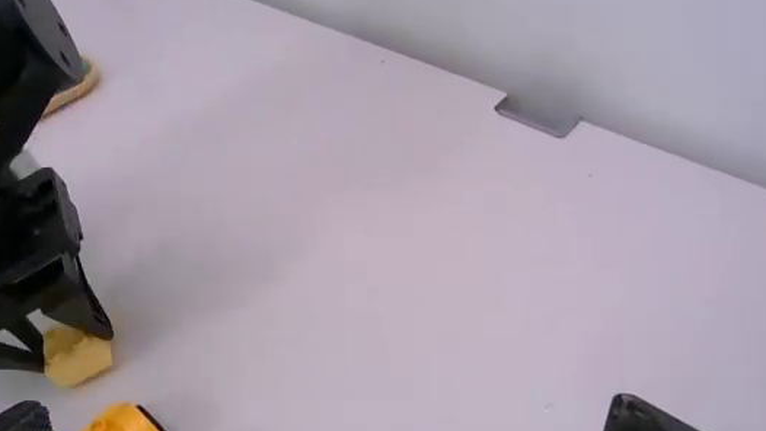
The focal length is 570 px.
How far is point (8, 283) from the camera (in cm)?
25.6
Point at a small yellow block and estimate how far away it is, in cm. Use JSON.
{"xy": [76, 356], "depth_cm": 32.6}
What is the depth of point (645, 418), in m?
0.08
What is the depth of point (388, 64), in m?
0.55
